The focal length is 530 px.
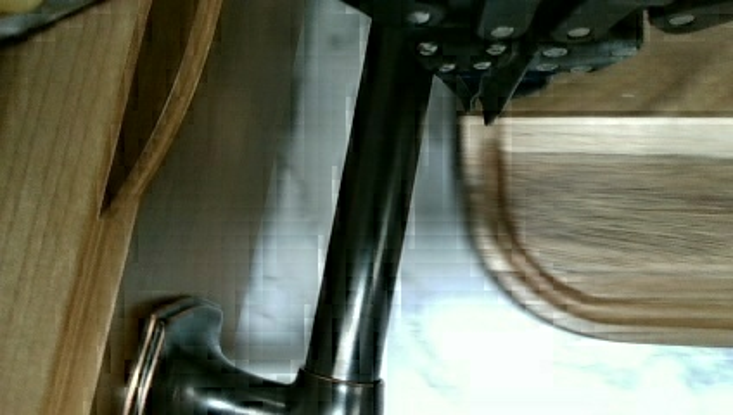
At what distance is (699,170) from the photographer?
21.0cm

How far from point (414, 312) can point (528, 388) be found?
0.055m

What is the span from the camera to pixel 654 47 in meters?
0.217

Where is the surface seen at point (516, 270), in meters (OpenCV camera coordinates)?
(0.056, 0.027, 0.213)

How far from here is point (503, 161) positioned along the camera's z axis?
0.215 m

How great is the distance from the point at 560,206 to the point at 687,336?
6.9 cm

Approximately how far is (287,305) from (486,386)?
0.295 feet

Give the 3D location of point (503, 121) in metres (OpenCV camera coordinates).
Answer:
(0.052, -0.032, 0.217)

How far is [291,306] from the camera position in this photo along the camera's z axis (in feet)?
0.759

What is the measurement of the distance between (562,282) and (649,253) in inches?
1.38

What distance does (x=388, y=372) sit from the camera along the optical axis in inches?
8.82

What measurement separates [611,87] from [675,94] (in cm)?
2.5

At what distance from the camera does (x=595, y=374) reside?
21.5cm

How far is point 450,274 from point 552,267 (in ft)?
0.136

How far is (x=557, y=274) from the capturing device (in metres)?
0.211

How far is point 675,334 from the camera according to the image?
20.8 cm

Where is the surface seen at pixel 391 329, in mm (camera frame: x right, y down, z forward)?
(7, 54, 226)

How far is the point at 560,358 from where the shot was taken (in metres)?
0.217
